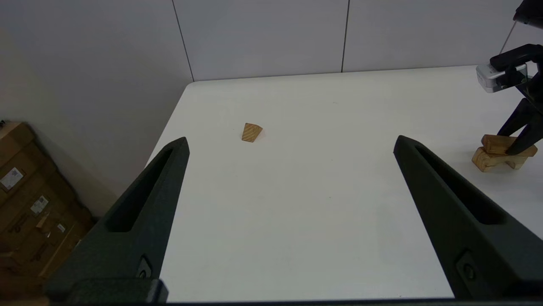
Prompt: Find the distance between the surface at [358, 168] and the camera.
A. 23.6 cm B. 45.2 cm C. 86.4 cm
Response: B

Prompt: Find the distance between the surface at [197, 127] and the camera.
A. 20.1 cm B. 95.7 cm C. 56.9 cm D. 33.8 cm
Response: C

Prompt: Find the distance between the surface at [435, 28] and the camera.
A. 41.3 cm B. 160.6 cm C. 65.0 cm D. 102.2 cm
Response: C

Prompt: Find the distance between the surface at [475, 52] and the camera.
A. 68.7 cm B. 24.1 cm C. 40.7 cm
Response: A

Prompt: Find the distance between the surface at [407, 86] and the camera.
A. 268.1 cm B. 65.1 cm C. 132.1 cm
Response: B

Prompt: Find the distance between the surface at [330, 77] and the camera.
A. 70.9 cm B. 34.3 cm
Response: A

